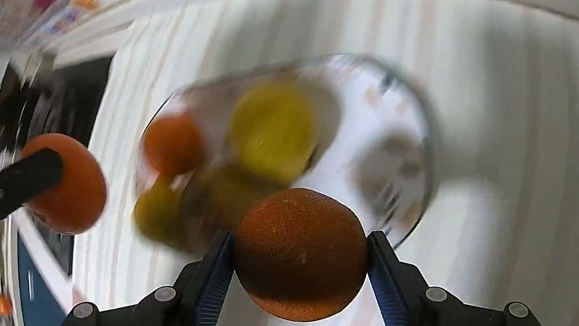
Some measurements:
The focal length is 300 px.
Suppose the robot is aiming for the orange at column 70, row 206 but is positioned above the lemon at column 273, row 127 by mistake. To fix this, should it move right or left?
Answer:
Left
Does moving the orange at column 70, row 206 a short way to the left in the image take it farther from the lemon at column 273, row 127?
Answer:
Yes
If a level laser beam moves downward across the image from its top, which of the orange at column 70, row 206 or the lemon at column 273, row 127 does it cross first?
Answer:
The lemon
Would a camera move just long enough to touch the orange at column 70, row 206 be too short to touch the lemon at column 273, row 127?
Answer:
Yes
